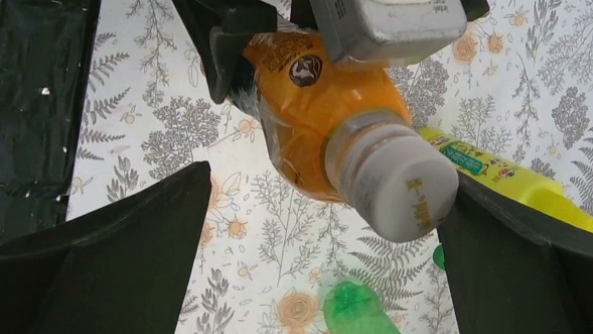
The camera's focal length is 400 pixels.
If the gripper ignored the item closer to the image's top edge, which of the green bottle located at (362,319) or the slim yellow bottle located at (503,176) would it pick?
The green bottle

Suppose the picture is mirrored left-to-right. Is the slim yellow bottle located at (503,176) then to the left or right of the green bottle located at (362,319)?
Left

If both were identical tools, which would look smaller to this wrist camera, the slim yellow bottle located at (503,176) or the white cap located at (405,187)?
The slim yellow bottle

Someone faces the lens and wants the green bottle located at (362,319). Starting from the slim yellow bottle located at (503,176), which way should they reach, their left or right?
Right

